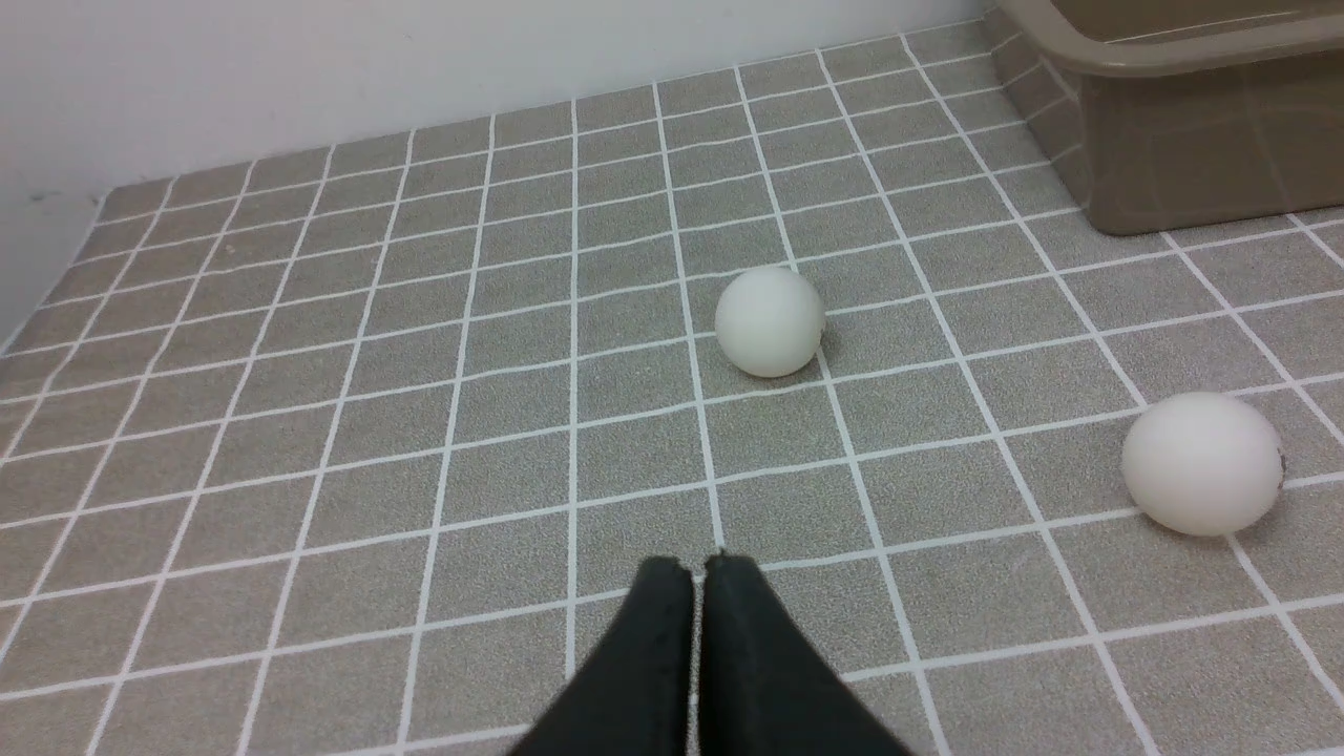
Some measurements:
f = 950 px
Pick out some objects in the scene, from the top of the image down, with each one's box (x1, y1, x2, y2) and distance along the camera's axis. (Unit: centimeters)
- brown plastic bin: [983, 0, 1344, 235]; 33.0 cm
- white ball: [715, 267, 825, 378]; 33.6 cm
- white ball: [1121, 392, 1285, 536]; 25.8 cm

